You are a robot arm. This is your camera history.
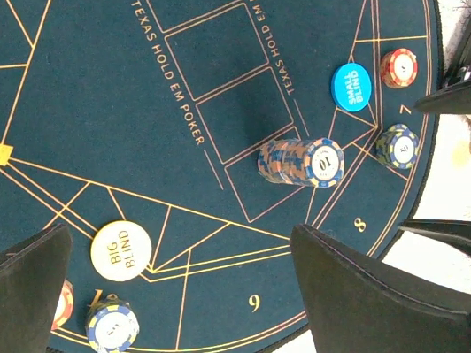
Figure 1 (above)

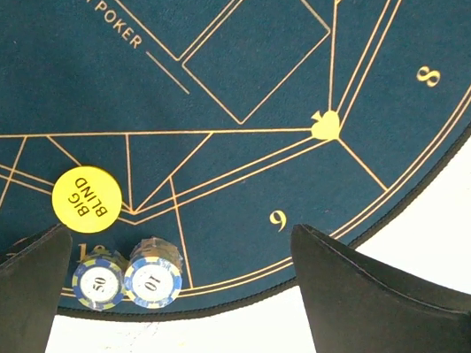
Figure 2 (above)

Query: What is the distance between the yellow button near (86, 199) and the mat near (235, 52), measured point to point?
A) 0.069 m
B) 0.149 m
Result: B
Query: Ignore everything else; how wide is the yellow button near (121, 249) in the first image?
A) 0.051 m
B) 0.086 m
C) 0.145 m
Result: A
